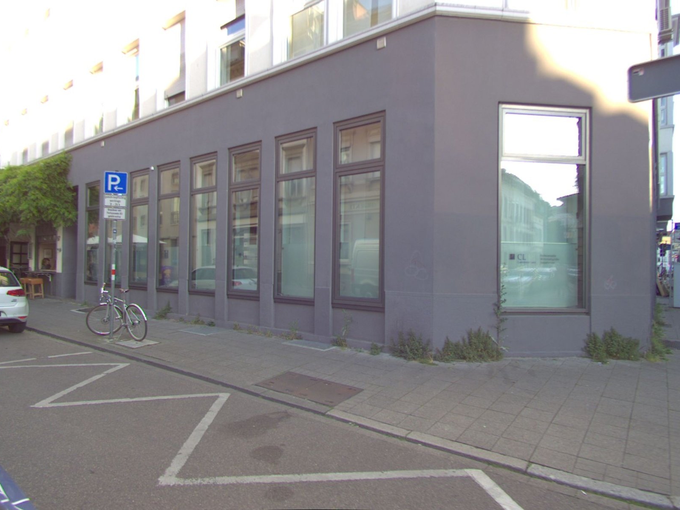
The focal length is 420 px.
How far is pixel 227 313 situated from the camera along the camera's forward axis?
30.0 feet

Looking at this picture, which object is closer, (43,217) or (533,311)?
(533,311)

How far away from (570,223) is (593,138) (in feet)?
4.34

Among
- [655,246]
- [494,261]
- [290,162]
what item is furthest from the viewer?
[290,162]

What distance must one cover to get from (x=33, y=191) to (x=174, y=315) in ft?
25.0

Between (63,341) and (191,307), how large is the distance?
2.65 meters

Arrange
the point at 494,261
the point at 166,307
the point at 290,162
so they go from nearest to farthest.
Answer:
1. the point at 494,261
2. the point at 290,162
3. the point at 166,307

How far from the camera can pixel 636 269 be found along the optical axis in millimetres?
6800

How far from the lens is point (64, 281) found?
1457 centimetres

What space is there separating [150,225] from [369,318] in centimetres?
694

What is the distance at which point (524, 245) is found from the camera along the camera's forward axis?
691 cm

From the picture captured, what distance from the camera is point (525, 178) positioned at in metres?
7.06

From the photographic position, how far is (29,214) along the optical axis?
13.7m

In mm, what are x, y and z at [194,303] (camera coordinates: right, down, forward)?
(-3442, 1116, 9857)

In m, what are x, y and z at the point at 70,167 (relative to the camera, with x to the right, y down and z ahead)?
(-9.25, -2.93, 14.17)

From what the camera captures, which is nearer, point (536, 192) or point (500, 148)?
point (500, 148)

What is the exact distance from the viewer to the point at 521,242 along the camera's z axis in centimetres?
694

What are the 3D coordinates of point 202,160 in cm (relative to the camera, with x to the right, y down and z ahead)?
(-320, -214, 976)

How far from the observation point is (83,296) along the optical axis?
44.0ft

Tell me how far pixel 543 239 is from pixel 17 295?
10382 mm

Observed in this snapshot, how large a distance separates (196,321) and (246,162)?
12.3ft

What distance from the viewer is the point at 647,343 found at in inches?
269

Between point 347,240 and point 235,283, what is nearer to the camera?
point 347,240
